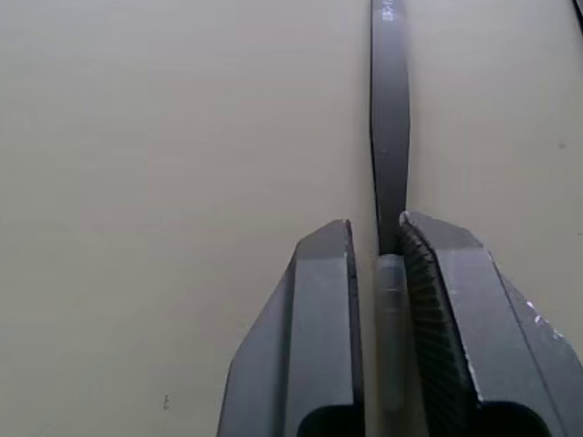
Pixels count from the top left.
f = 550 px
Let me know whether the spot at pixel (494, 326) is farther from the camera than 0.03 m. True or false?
True
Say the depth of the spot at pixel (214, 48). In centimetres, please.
The camera is 13 cm from the spot at pixel (214, 48).
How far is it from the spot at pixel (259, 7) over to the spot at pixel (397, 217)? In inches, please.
My estimate is 3 in.
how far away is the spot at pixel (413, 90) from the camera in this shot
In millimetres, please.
I'd estimate 127 mm.
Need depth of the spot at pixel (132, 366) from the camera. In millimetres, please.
93 mm.
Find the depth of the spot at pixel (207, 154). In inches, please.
It's 5 in away.
